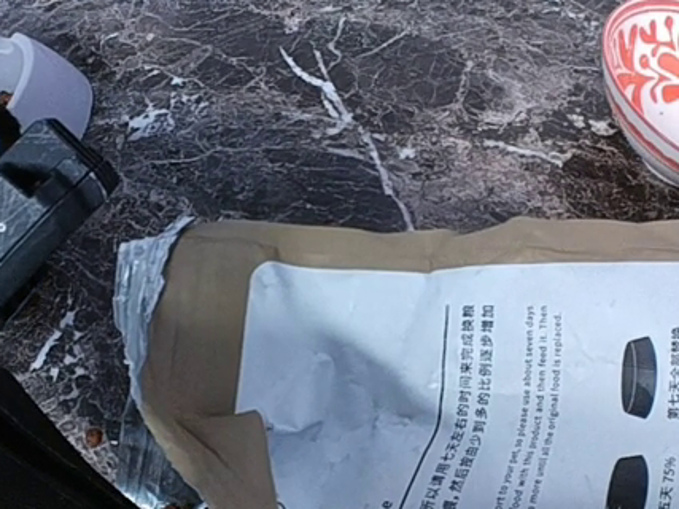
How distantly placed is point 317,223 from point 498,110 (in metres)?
0.117

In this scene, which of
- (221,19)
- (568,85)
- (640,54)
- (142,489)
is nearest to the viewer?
(142,489)

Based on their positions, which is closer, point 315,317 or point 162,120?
point 315,317

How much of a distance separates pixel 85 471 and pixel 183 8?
333 mm

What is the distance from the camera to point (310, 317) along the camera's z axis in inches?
6.12

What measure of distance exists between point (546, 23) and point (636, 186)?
12.5cm

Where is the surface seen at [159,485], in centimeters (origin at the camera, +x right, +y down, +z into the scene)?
(-7.7, 10.0, 21.3)

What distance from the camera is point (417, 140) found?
277 millimetres

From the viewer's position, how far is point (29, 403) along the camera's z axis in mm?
139

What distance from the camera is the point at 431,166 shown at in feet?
0.885

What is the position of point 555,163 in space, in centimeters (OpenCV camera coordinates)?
(11.0, -4.7, 26.1)

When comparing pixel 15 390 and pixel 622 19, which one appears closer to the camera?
pixel 15 390

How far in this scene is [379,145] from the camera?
0.279 m

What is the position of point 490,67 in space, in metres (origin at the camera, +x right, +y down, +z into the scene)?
(0.088, -0.107, 0.294)

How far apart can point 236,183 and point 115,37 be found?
0.184m

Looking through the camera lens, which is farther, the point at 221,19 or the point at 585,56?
the point at 221,19

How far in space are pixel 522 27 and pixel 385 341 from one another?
0.807 feet

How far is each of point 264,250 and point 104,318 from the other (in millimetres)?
140

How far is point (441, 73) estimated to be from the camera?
0.296 meters

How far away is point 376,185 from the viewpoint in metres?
0.269

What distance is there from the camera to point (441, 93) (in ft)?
0.952

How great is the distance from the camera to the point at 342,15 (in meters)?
0.330

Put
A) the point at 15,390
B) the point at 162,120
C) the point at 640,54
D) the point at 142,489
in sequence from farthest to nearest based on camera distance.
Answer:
the point at 162,120, the point at 640,54, the point at 142,489, the point at 15,390
